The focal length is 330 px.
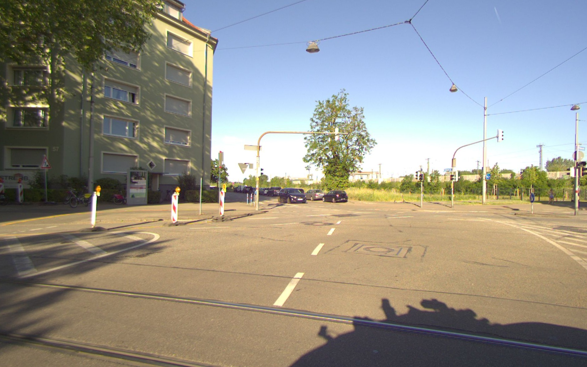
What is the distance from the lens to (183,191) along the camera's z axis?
29.2m

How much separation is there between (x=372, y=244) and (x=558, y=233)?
6296mm

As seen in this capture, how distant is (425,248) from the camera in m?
7.76

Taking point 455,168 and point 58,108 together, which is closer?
point 58,108

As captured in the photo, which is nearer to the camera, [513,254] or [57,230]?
[513,254]

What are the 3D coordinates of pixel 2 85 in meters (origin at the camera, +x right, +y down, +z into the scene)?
(-21.03, -6.82, 23.98)

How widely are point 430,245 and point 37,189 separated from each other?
23287 mm

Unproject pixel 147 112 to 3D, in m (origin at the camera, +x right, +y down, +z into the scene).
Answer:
(-13.03, -6.09, 29.55)

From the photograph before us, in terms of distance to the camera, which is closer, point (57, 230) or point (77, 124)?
point (57, 230)

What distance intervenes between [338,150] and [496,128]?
87.9ft

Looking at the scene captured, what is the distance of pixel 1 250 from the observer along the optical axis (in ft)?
22.8

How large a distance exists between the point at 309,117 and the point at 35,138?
35358 millimetres

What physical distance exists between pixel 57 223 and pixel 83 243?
208 inches

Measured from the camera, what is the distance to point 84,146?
82.9ft

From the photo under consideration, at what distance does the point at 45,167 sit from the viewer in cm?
2394

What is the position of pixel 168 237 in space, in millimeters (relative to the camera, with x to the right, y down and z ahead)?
(-3318, 1383, 8769)

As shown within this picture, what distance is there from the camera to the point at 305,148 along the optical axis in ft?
171

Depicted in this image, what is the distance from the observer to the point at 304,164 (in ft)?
178

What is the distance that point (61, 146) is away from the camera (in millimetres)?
24017

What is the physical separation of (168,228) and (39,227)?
13.7 ft

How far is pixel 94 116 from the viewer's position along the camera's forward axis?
25.9m

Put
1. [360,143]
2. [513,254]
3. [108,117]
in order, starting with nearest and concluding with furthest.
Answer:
[513,254]
[108,117]
[360,143]

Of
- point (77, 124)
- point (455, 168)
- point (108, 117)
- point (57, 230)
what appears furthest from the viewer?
point (455, 168)
